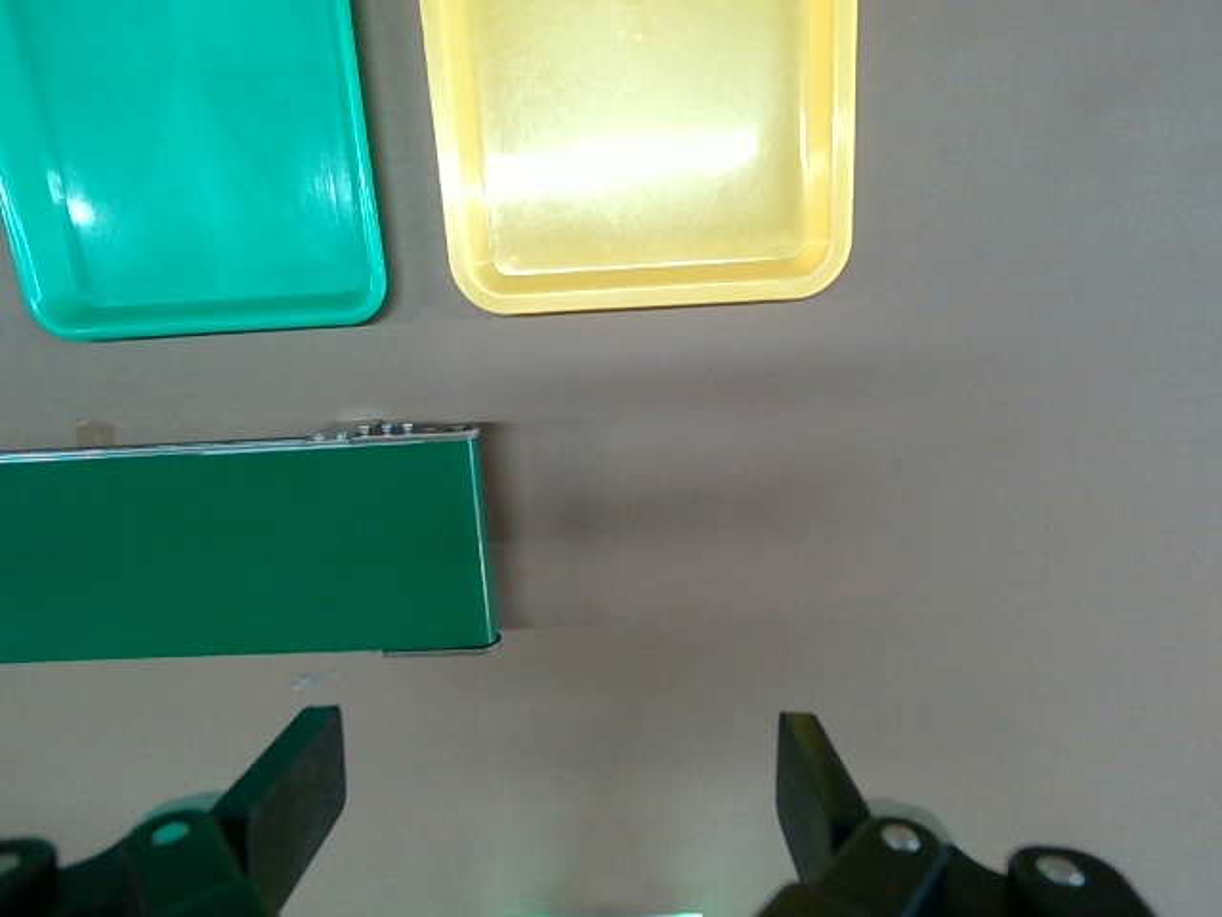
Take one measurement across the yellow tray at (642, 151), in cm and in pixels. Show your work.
Physical size: about 26.5 cm
Opposite edges: (440, 156), (852, 156)
Size in the image = 852 - 440 = 412 px
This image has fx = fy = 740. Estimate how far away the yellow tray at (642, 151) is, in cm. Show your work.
Depth = focal length * physical size / size in the image = 740 * 26.5 / 412 = 47.6 cm
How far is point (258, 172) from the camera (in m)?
0.503
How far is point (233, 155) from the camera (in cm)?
50.0
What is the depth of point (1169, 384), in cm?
52.8
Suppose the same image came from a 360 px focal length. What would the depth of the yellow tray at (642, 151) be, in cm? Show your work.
Depth = focal length * physical size / size in the image = 360 * 26.5 / 412 = 23.2 cm
